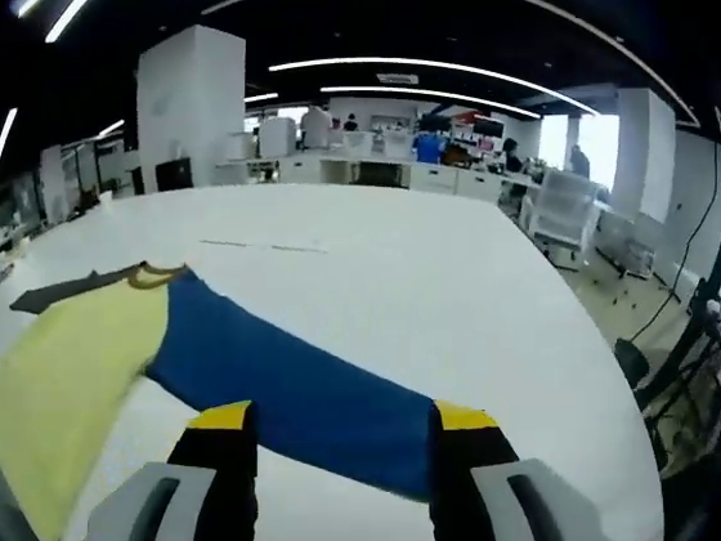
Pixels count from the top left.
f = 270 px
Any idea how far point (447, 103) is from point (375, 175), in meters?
Approximately 4.27 m.
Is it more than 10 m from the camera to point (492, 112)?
no
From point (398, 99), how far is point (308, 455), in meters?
That's roughly 7.01 m.
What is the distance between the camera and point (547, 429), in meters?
Point (547, 429) sits about 0.17 m away.
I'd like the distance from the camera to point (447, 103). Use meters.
Depth: 5.51 m.
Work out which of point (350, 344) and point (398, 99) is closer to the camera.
Point (350, 344) is nearer the lens.
